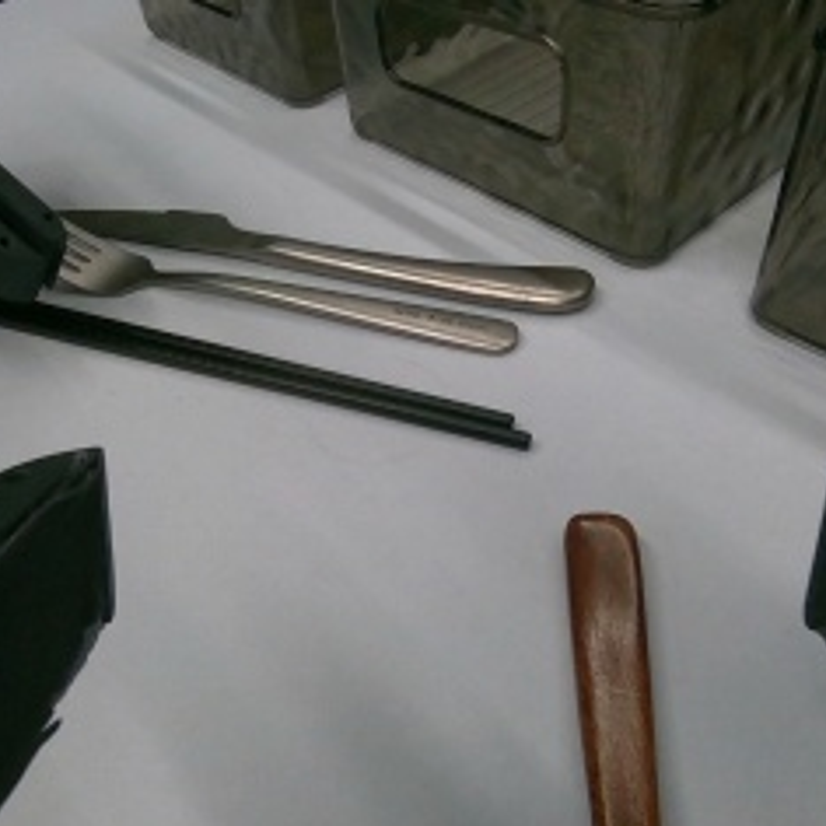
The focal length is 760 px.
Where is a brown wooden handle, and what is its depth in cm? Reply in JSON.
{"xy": [617, 670], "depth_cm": 14.9}
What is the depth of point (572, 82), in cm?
21.2
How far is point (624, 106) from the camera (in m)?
0.20
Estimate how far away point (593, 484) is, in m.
0.18
